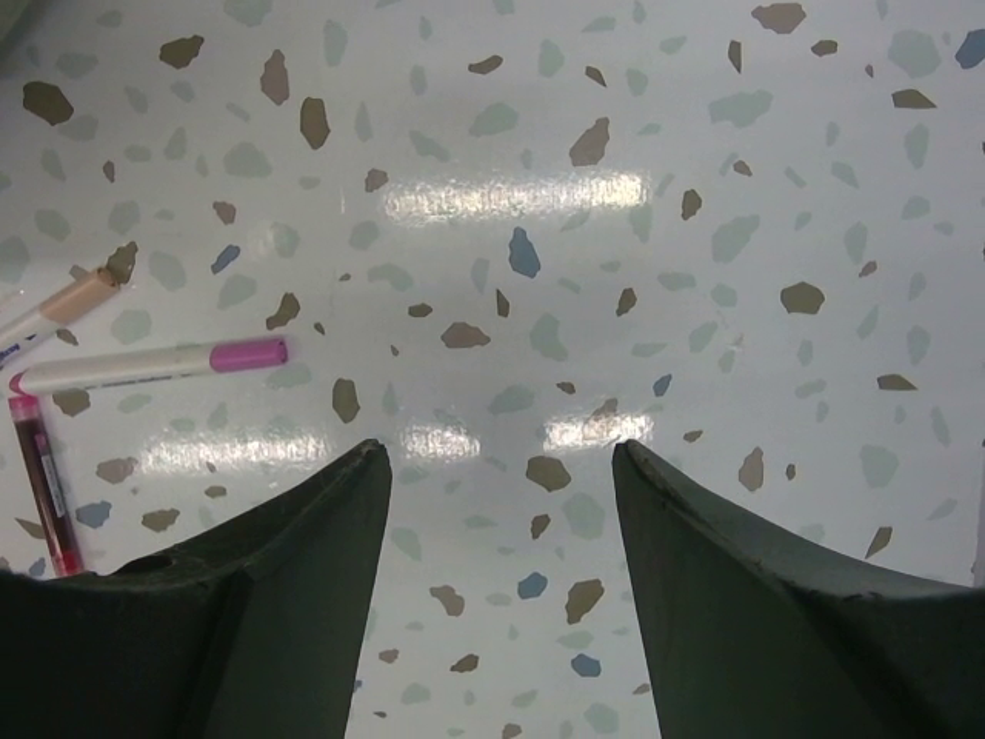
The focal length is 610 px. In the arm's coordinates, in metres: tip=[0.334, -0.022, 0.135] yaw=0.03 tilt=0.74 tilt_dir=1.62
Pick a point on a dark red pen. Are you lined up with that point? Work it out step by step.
Dark red pen: at (25, 408)
Going straight down, the gripper lands at: (507, 380)
Gap right in the picture: about -0.221 m
Gap up in the picture: about -0.013 m
Picture right, in the arm's axes = (cos(yaw), sin(yaw)) = (cos(0.03), sin(0.03)) = (1.000, 0.030)
Picture up, in the arm's axes = (-sin(yaw), cos(yaw)) = (-0.030, 1.000)
Move = gap right * picture right + gap up * picture up = -0.221 * (1.000, 0.030) + (-0.013) * (-0.030, 1.000) = (-0.221, -0.020) m
New position = tip + move = (0.334, -0.022) + (-0.221, -0.020) = (0.113, -0.042) m
Length of the move = sqrt((-0.221)^2 + (-0.020)^2) = 0.222 m
Lined up (within 0.02 m)? 0.222 >= 0.02, so no
